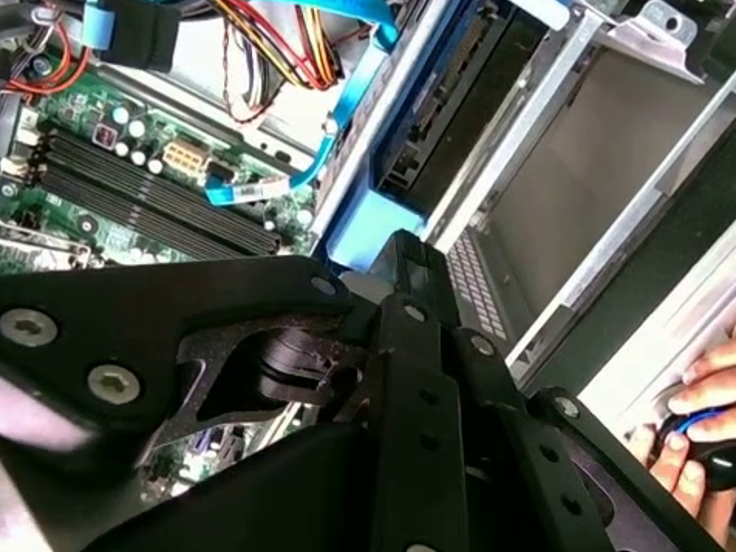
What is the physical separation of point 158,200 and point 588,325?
0.238m

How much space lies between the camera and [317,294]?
0.111 m

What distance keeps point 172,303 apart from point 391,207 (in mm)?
111

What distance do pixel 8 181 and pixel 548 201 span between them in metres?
0.285

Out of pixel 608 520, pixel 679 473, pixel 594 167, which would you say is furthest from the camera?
pixel 679 473

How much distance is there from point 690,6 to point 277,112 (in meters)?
0.214

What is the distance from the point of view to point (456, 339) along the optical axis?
128 millimetres

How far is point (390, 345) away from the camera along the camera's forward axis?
0.106m

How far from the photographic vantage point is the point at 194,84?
12.72 inches

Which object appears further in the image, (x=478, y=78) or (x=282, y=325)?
(x=478, y=78)

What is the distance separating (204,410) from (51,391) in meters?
0.038

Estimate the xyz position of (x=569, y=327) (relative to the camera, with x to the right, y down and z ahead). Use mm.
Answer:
(66, 17, 199)

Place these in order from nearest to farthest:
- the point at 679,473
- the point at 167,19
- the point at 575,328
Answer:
the point at 167,19, the point at 575,328, the point at 679,473

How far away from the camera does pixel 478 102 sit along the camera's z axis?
184 mm

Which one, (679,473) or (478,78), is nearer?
(478,78)

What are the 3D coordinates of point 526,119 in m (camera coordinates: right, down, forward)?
(0.048, -0.047, 0.186)

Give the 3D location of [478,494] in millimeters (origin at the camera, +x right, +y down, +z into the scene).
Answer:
(17, 33, 90)

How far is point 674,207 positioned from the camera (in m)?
0.178

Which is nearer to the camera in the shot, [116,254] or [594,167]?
[594,167]

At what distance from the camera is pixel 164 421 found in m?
0.072

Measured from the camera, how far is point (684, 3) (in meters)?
0.166

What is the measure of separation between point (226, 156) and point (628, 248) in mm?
219

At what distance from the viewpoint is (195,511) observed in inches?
2.58
